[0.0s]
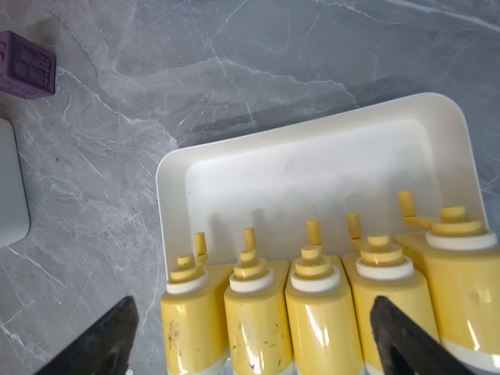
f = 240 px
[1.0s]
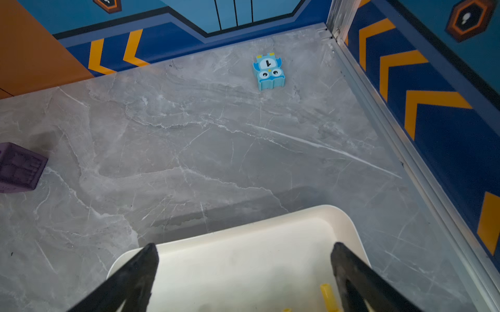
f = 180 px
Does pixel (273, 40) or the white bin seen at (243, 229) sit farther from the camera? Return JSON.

{"value": "pixel (273, 40)"}

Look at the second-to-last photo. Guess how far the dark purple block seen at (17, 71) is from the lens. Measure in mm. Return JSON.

{"value_mm": 298}

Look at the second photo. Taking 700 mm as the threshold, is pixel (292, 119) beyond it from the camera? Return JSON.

{"value": false}

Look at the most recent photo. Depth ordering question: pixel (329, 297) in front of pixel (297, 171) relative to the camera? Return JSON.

{"value": true}

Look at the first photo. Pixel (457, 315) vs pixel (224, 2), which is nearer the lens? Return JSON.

{"value": "pixel (457, 315)"}

